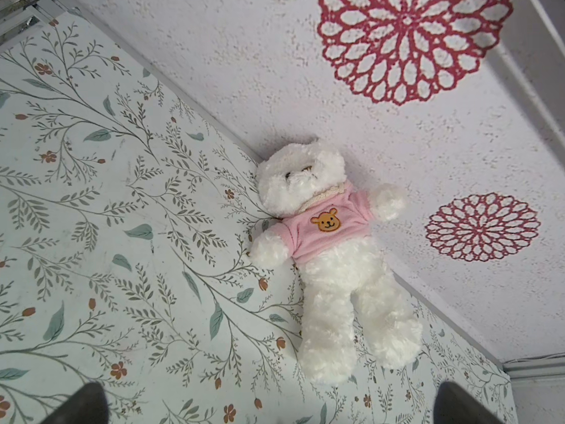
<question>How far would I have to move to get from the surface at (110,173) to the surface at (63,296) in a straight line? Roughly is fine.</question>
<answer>approx. 5 in</answer>
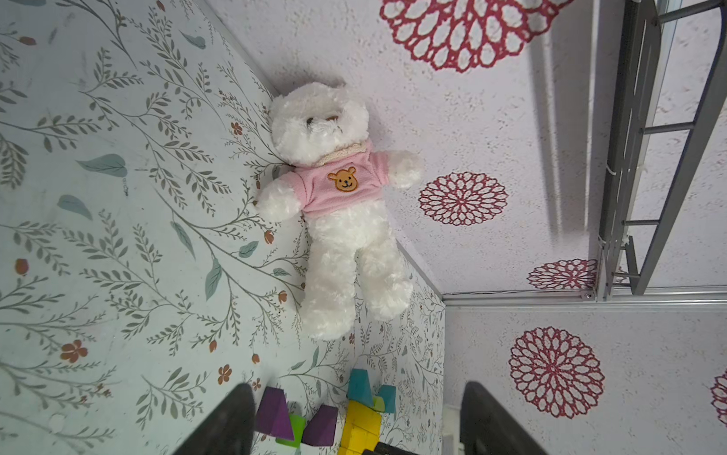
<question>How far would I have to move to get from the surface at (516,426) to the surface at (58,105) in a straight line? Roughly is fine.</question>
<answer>approx. 13 in</answer>
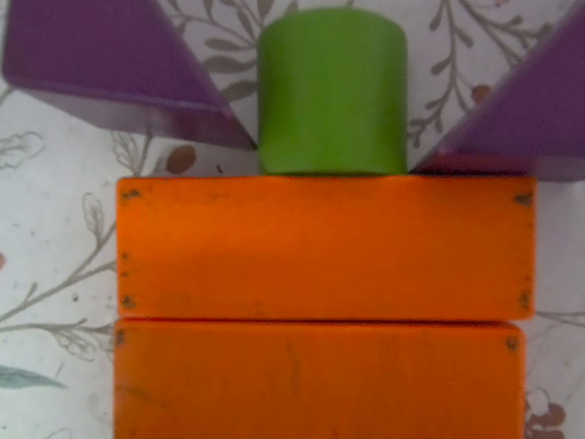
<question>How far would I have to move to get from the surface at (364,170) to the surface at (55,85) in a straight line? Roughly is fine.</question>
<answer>approx. 2 in</answer>
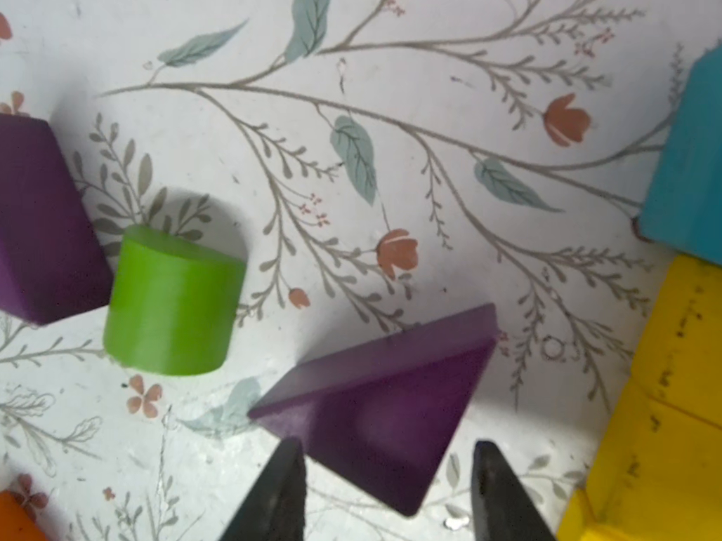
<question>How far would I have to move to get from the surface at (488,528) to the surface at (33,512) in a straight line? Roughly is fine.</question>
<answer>approx. 6 in</answer>
